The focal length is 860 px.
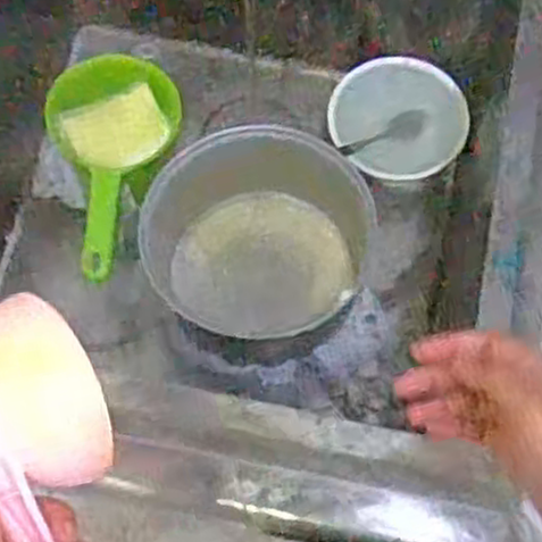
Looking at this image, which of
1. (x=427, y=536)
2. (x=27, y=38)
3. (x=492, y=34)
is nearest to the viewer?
(x=427, y=536)

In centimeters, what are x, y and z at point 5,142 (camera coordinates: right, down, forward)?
(-28.1, -13.4, 94.4)

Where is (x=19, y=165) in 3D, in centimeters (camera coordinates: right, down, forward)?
(-26.9, -11.2, 95.3)

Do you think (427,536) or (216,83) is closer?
(427,536)

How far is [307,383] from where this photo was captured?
0.86 meters

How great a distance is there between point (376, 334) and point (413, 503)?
0.33 meters

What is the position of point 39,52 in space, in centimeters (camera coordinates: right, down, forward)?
(-24.9, -23.3, 96.8)

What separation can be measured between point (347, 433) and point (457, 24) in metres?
0.48

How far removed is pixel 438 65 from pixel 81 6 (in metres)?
0.39

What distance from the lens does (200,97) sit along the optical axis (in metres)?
1.02

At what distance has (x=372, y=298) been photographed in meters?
0.90

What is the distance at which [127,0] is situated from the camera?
979mm

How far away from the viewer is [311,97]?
39.64 inches

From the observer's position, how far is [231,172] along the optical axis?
892 millimetres

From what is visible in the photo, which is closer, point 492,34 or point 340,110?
point 492,34

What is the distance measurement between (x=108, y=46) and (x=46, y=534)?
2.361ft

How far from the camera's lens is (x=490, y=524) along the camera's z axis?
0.57 metres

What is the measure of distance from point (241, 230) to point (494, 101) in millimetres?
295

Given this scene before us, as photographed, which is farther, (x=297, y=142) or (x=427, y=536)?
(x=297, y=142)

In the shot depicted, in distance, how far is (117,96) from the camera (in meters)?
0.91

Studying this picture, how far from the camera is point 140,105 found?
3.025ft

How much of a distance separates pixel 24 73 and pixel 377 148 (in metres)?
0.39

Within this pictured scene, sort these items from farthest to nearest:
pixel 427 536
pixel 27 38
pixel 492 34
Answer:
pixel 27 38, pixel 492 34, pixel 427 536
